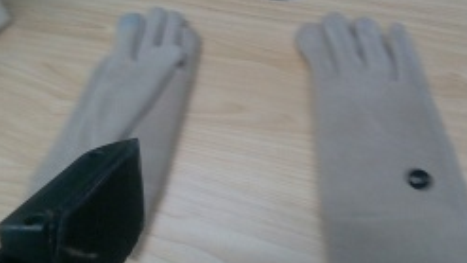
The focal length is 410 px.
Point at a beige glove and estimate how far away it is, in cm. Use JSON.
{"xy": [405, 252], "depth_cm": 21.5}
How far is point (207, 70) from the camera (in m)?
0.335
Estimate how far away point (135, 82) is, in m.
0.323
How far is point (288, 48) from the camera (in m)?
0.345
